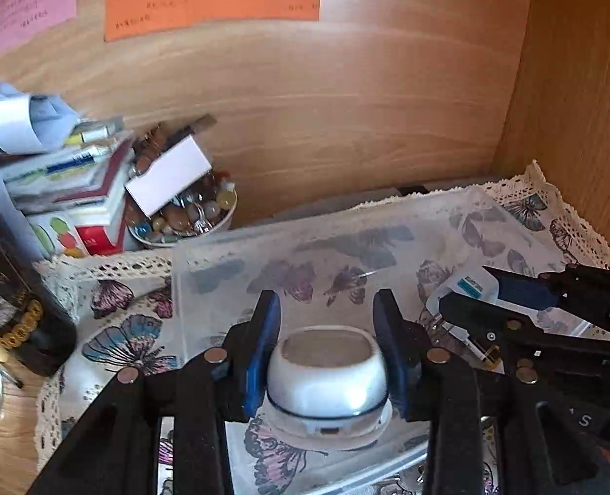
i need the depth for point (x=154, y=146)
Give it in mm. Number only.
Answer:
212
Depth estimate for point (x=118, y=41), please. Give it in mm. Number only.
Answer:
188
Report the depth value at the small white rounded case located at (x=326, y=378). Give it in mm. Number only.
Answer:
77
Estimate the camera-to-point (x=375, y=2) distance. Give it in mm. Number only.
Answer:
225
